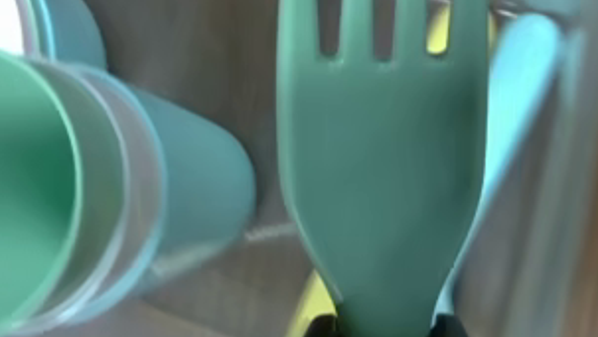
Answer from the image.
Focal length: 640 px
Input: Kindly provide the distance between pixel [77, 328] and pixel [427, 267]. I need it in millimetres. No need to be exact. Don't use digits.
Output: two hundred sixty-two millimetres
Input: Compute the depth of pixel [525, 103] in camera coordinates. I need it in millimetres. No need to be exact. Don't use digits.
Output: two hundred twenty-three millimetres
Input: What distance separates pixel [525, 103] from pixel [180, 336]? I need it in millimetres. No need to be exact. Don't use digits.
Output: one hundred seventy-six millimetres
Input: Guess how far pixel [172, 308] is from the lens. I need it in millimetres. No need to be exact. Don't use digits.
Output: two hundred ninety-two millimetres
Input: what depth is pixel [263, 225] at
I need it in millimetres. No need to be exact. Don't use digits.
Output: two hundred seventy-three millimetres
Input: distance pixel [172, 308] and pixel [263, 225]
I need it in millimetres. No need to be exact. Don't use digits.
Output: fifty-seven millimetres
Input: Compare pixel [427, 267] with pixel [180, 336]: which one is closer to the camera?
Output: pixel [427, 267]
